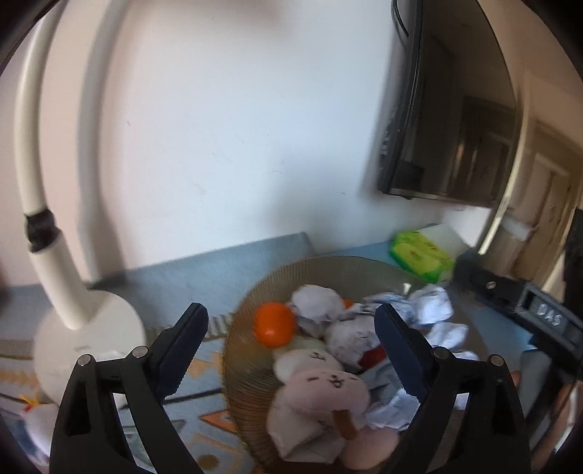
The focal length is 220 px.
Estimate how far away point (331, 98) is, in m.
0.246
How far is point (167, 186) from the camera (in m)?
0.214
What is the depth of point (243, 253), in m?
0.303
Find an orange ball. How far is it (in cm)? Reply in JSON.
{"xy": [276, 325], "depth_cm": 17.1}
